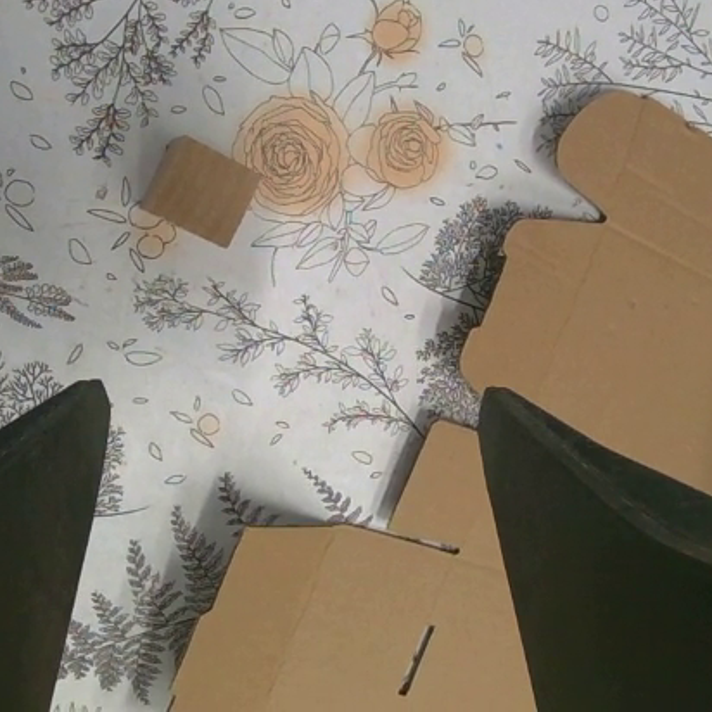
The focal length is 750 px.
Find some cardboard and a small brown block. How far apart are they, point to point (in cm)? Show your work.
Cardboard: pixel (693, 322), depth: about 30.8 cm
Small brown block: pixel (199, 194), depth: about 21.1 cm
Difference across the image: about 19.5 cm
Depth difference = 30.8 - 21.1 = 9.7 cm
Distance = sqrt(difference across the image^2 + depth difference^2) = sqrt(19.5^2 + 9.7^2) = 21.8 cm
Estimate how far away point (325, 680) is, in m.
0.28
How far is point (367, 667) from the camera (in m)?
0.28
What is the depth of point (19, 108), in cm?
21.5
